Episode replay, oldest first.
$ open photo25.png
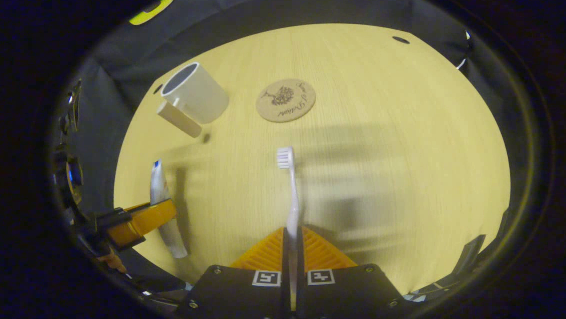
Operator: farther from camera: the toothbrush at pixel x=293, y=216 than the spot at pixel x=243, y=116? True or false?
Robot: false
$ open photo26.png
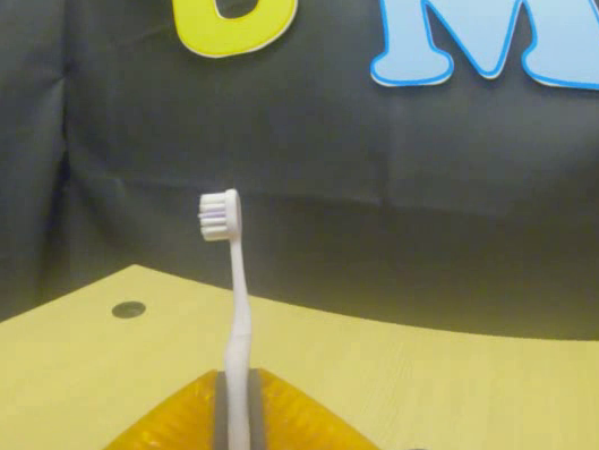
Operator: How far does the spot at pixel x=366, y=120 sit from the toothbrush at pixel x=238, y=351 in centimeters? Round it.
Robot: 43 centimetres
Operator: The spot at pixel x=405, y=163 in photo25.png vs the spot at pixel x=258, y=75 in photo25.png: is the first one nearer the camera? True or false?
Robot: true
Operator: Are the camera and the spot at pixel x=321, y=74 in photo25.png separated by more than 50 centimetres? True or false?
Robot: false
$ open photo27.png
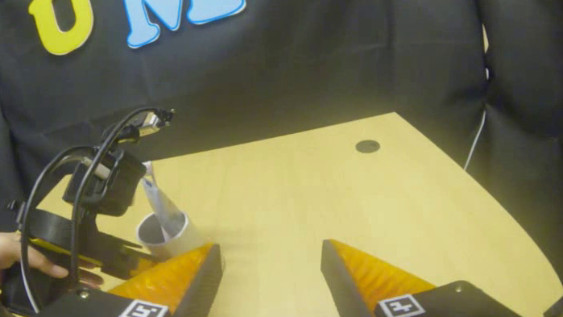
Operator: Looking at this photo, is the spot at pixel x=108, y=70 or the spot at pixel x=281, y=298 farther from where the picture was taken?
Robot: the spot at pixel x=108, y=70
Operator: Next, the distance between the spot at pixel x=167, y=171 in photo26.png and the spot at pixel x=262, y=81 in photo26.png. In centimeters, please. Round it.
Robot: 28 centimetres
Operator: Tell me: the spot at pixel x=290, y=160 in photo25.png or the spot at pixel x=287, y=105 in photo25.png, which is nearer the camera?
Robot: the spot at pixel x=290, y=160 in photo25.png
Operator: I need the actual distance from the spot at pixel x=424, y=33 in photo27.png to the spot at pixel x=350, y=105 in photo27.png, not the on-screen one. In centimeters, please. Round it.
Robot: 30 centimetres
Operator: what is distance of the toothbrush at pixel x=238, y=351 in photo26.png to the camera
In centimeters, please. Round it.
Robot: 14 centimetres
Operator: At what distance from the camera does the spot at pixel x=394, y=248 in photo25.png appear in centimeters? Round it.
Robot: 12 centimetres
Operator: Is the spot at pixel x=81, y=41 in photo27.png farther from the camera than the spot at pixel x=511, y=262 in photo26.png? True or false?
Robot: true
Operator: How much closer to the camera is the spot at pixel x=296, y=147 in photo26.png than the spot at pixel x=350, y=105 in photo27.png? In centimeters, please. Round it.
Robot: 10 centimetres
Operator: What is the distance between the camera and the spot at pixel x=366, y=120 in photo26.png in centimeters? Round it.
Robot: 49 centimetres
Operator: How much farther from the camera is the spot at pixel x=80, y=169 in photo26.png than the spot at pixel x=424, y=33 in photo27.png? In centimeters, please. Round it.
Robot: 31 centimetres
